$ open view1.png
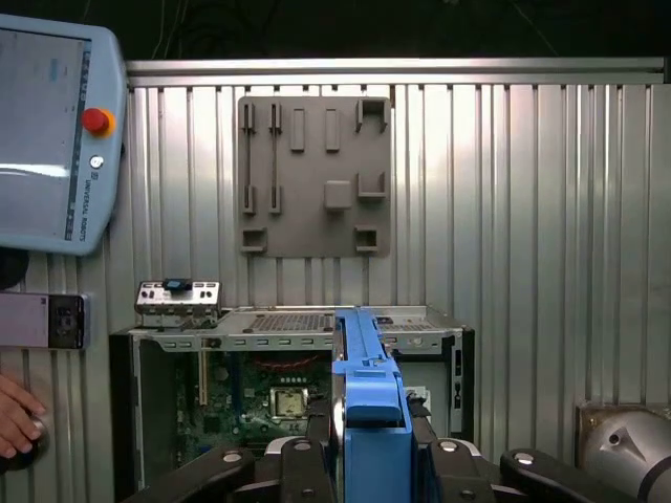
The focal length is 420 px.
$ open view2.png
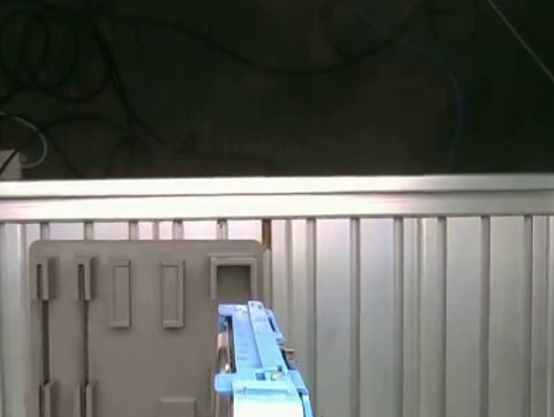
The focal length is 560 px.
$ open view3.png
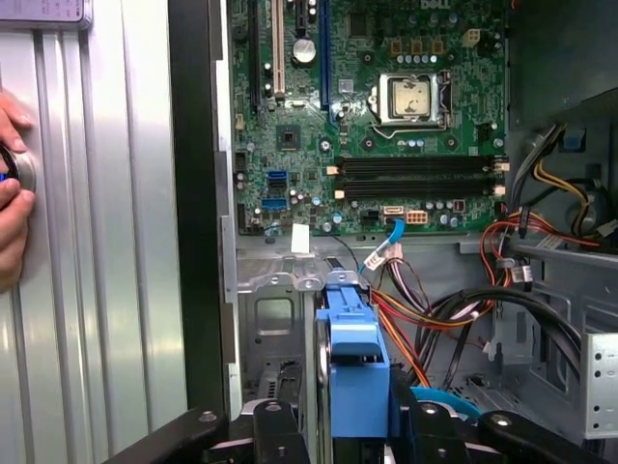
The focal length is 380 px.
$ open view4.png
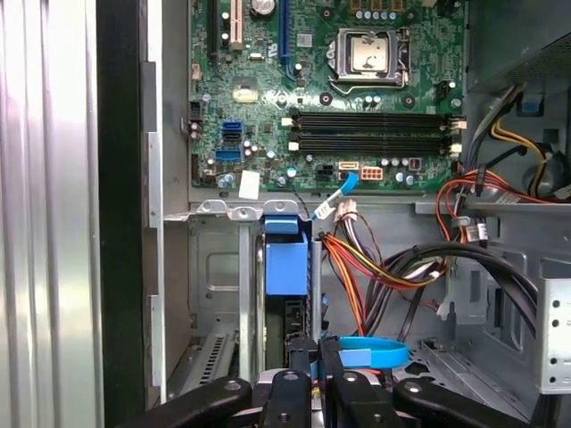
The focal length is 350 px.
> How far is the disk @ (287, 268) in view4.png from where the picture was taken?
~7.1 inches.
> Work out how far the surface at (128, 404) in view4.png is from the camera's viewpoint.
~6.4 inches.
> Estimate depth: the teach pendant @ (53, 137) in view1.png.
~20.9 inches.
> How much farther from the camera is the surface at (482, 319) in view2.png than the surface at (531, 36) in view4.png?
11.1 inches.
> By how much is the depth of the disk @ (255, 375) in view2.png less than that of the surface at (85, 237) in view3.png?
7.6 inches.
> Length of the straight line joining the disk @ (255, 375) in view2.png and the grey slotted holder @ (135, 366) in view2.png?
~13.9 inches.
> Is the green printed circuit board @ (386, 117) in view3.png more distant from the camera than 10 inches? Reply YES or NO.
YES.
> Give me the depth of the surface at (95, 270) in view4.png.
~13.2 inches.
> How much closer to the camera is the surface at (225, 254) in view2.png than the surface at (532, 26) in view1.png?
35.6 inches.
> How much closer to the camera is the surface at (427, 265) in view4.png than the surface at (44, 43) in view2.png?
38.5 inches.
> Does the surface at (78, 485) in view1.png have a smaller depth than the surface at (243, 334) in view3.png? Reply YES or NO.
NO.
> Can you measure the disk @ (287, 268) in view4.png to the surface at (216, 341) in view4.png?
~6.5 inches.
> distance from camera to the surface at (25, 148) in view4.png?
~12.9 inches.
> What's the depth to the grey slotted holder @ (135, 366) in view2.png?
~19.0 inches.
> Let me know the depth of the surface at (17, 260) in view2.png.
~18.9 inches.
